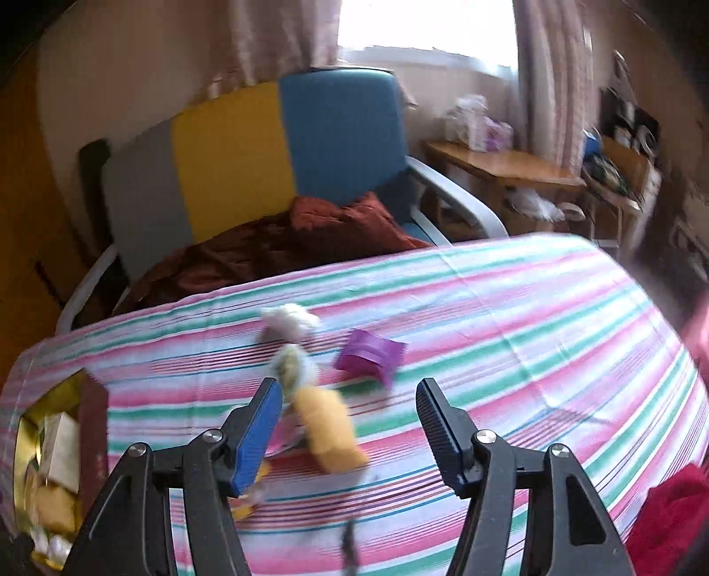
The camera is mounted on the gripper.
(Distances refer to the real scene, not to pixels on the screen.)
how far the spot at pixel 479,270 from the spot at pixel 502,177
Use a full sentence. Going straight from the spot at pixel 479,270 to the spot at pixel 502,177 covers 48.2 centimetres.
checking depth order, the spot at pixel 479,270 or the spot at pixel 142,388 nearer the camera? Use a full sentence. Between the spot at pixel 479,270 and the spot at pixel 142,388, the one that comes first in depth is the spot at pixel 142,388.
distance from camera to the spot at pixel 407,486? Use a full sentence. The spot at pixel 407,486 appears at a camera distance of 18.5 centimetres.
When you look at this photo, can you tell me which of the two, the spot at pixel 300,191 or the spot at pixel 502,177, is positioned farther away from the camera that took it? Use a full sentence. When the spot at pixel 300,191 and the spot at pixel 502,177 are compared by camera distance, the farther is the spot at pixel 300,191.
Checking: how far is the spot at pixel 425,99 from my camera right now? Use a full sentence. The spot at pixel 425,99 has a depth from the camera of 89.4 centimetres.
